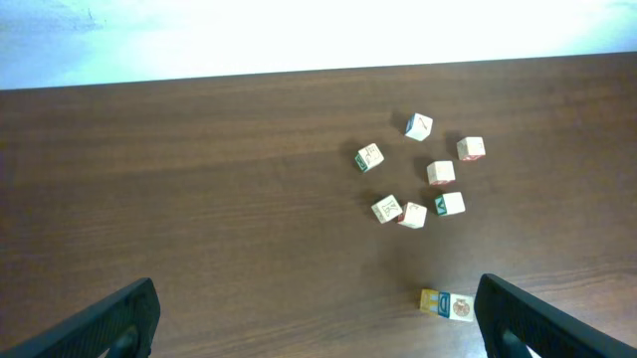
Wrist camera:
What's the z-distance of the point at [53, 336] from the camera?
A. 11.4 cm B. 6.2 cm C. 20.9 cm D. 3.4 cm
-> B
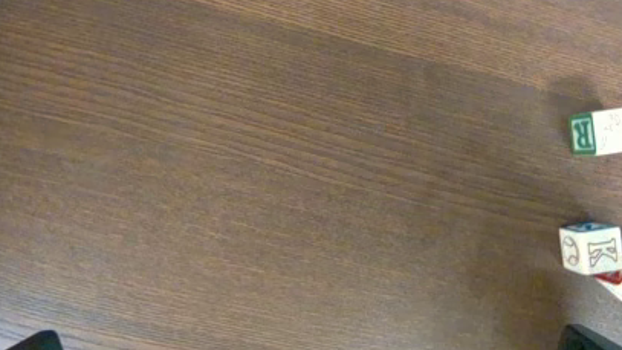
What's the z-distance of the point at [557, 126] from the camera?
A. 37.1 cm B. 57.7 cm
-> A
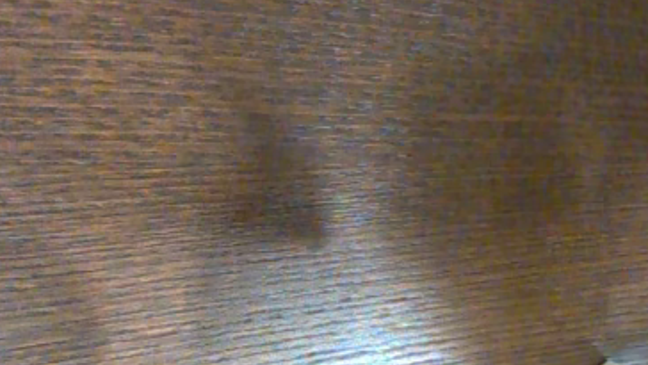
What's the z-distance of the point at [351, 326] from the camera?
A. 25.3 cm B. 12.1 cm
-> B
